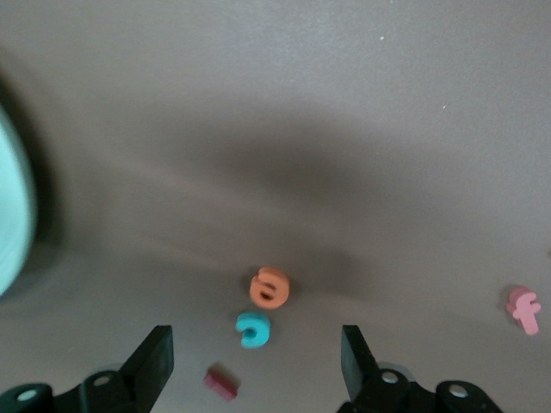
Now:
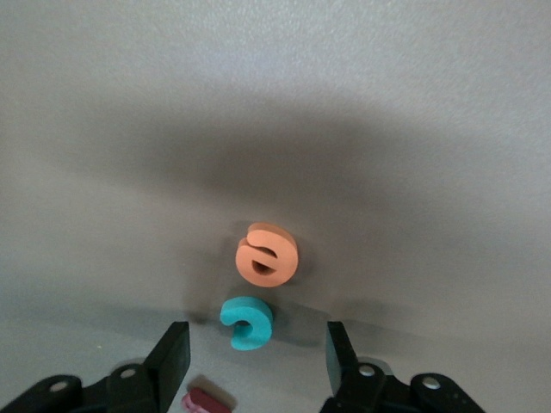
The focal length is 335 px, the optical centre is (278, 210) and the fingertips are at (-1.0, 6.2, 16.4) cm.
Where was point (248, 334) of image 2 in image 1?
[253, 337]
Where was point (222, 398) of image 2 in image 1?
[232, 379]
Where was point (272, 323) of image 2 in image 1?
[270, 329]
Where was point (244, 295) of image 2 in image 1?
[253, 311]
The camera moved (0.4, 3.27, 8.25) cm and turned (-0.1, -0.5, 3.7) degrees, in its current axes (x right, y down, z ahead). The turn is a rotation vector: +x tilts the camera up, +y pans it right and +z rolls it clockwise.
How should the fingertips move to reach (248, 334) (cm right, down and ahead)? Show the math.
In image 1: (253, 337)
Lens distortion: small
With the camera's turn undone = (253, 337) rotated by (0.1, 0.5, -3.7) degrees = (264, 338)
Disparity in x = 264 - 248 = 16 px
Pixels from centre = 264 - 278 = -14 px
Depth = (focal length · move right - pixels from centre · move ahead) / disparity = (335 · 0.4 - (-14) · 8.25) / 16 = (134 - (-115.5)) / 16 = 249.5 / 16 = 15.6 cm
Right of the camera = (x - centre x) · depth / focal length = (248 - 278) · 15.6 / 335 = -1.4 cm
Down from the camera = (y - centre y) · depth / focal length = (334 - 210) · 15.6 / 335 = 5.8 cm
From the fingertips = (right, down, depth) - fingertips = (-1.4, 5.8, 15.6) - (-1.0, 6.2, 16.4) = (-0.4, -0.4, -0.8) cm
Is that point where the fingertips would close? yes
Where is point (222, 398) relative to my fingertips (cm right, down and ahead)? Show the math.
In image 1: (232, 379)
Lens distortion: small
With the camera's turn undone = (232, 379) rotated by (0.1, 0.5, -3.7) degrees = (246, 381)
Disparity in x = 246 - 222 = 24 px
Pixels from centre = 246 - 278 = -32 px
Depth = (focal length · move right - pixels from centre · move ahead) / disparity = (335 · 0.4 - (-32) · 8.25) / 24 = (134 - (-264)) / 24 = 398 / 24 = 16.6 cm
Right of the camera ≈ -2.8 cm
Down from the camera ≈ 9.5 cm
From the fingertips = (right, down, depth) - fingertips = (-2.8, 9.5, 16.6) - (-1.0, 6.2, 16.4) = (-1.8, 3.3, 0.2) cm
Is that point where the fingertips would close? no
